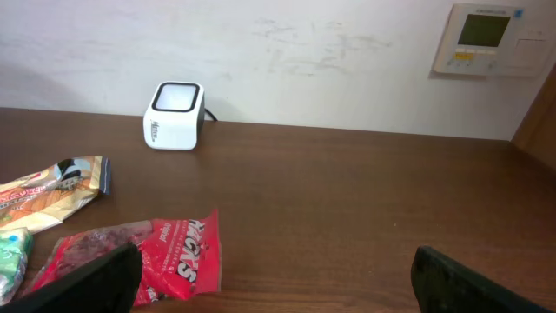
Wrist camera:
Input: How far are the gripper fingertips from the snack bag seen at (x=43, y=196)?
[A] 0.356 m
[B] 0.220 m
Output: A
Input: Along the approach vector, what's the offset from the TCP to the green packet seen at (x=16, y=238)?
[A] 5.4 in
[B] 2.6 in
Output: A
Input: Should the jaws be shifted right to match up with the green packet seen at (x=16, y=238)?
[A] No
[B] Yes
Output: A
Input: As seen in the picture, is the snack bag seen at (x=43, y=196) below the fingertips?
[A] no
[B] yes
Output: A
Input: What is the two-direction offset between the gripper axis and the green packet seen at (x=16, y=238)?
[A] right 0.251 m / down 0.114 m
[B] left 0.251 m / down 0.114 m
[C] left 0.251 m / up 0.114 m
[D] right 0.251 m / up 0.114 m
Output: B
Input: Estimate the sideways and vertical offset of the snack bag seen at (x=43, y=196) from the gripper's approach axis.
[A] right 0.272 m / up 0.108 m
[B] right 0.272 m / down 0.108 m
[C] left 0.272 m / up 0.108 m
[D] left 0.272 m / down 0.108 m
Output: D
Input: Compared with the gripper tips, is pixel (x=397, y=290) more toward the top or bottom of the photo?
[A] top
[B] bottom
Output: B
